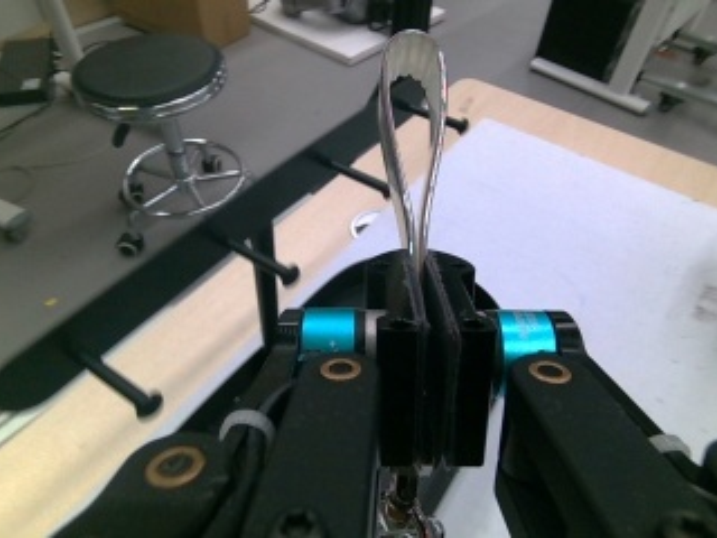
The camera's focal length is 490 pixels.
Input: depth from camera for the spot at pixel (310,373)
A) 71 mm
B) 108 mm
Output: A
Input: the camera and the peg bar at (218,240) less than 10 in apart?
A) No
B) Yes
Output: B
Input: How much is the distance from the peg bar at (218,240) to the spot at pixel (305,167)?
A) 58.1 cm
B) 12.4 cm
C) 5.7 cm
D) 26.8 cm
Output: C
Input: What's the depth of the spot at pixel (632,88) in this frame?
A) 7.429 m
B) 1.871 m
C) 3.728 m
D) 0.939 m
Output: B
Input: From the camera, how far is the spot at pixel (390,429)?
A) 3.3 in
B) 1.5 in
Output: A
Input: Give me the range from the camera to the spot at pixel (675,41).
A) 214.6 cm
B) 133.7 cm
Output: A
